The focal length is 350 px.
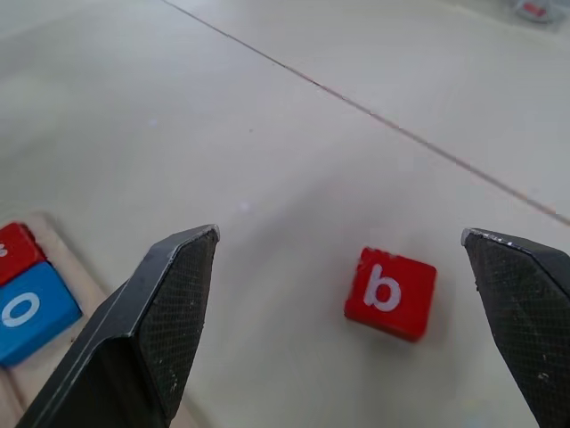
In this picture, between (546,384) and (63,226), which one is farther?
(63,226)

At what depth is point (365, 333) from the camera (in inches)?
5.11

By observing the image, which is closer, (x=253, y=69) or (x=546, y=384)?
(x=546, y=384)

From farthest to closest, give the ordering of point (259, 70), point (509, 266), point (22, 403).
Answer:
point (259, 70) → point (22, 403) → point (509, 266)

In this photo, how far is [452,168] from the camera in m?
0.180

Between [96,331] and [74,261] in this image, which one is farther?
[74,261]

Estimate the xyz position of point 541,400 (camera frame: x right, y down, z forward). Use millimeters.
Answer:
(50, 36, 67)

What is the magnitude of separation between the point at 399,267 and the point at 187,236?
0.085 metres

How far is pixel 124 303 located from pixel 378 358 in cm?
9.6

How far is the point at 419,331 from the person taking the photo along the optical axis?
12.0 cm

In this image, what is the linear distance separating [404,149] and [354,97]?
50 mm

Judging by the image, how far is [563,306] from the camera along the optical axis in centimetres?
6.5

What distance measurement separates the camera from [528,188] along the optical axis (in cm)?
17.2

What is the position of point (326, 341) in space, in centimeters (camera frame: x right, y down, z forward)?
(1.7, 4.7, 12.8)

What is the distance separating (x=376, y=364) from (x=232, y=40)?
25.0cm

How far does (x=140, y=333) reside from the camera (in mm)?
59

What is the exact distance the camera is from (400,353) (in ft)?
0.411

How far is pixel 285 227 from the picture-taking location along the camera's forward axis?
0.159m

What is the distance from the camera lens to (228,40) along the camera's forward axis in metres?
0.272

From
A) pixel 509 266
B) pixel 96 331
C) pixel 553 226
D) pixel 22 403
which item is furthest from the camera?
pixel 553 226

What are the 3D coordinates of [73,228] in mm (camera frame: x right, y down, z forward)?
(-98, 7, 165)

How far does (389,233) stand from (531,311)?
8.6cm

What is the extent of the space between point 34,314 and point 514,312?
15.7 cm
